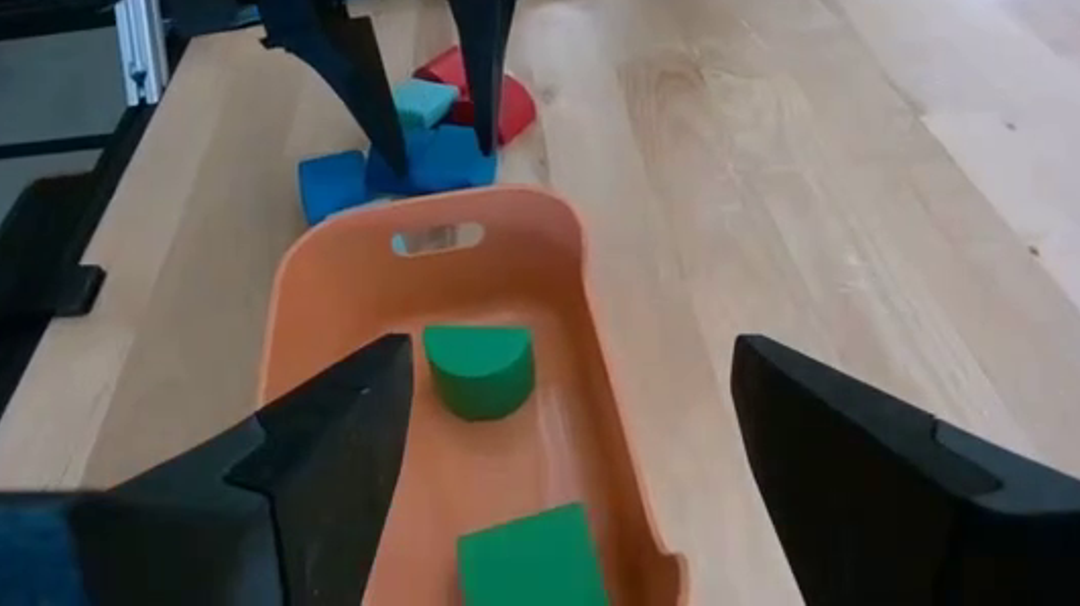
The z-distance from the camera to the light blue block at (x=422, y=98) is 34.4 cm.
From the image, the width of the green half-round block at (x=481, y=354) is estimated at 3.5 cm.
Along the camera's viewing axis, the green half-round block at (x=481, y=354) is 22.2 cm out.
The distance separating the light blue block at (x=422, y=98) and the green half-round block at (x=481, y=354) is roughly 16.9 cm.
